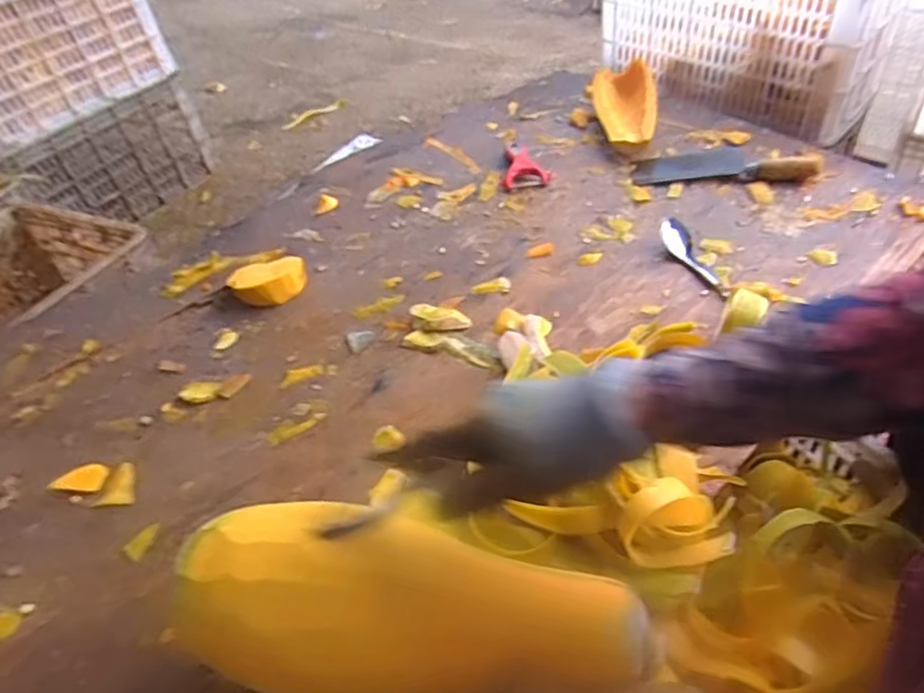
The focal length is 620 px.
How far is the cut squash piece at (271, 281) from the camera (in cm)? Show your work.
Edge pixels: (225, 288), (306, 271)
Actual span parallel to the image plane ~ 10.4 cm
Span in the image = sqrt((306 - 225)**2 + (288 - 271)**2) = 83 px
Distance = focal length * actual span / span in the image = 620 * 10.4 / 83 = 77.7 cm
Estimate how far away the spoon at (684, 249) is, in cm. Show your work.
Edge pixels: (665, 217), (712, 289)
Actual span parallel to the image plane ~ 10.8 cm
Span in the image = sqrt((712 - 665)**2 + (289 - 217)**2) = 86 px
Distance = focal length * actual span / span in the image = 620 * 10.8 / 86 = 77.9 cm
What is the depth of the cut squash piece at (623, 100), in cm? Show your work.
Edge pixels: (630, 61), (630, 153)
Actual span parallel to the image plane ~ 15.3 cm
Span in the image = 153 - 61 = 92 px
Distance = focal length * actual span / span in the image = 620 * 15.3 / 92 = 103.1 cm
